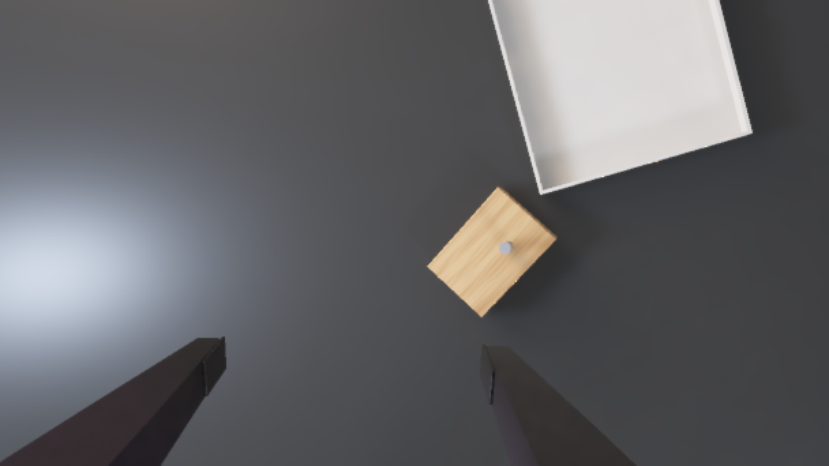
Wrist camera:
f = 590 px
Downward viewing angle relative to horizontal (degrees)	74
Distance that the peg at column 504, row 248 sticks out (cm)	1.4
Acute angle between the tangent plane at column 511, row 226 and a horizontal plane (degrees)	0
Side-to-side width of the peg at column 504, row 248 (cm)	0.7
